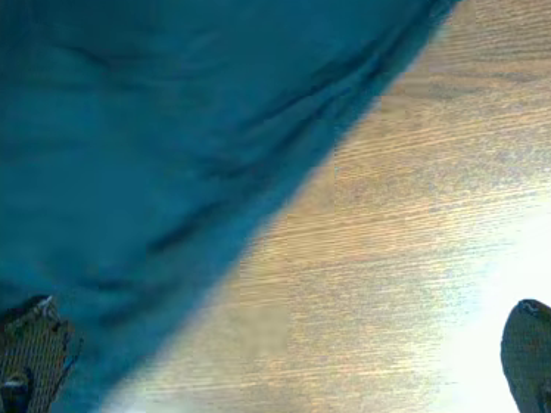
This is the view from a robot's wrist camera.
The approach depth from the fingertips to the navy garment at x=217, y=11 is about 29.0 cm.
